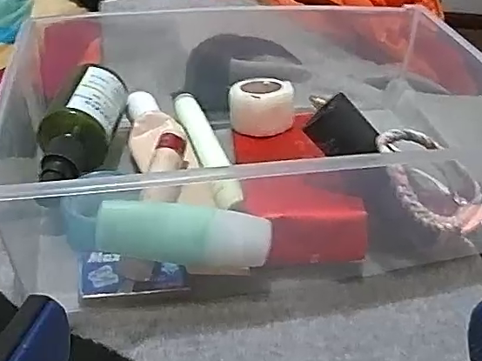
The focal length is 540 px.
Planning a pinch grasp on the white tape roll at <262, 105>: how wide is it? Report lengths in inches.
1.5 in
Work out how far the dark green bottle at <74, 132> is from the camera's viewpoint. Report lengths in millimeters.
266 mm
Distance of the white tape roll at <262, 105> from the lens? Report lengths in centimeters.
31.3 cm
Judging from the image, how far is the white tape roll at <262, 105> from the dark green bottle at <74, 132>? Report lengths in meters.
0.109 m
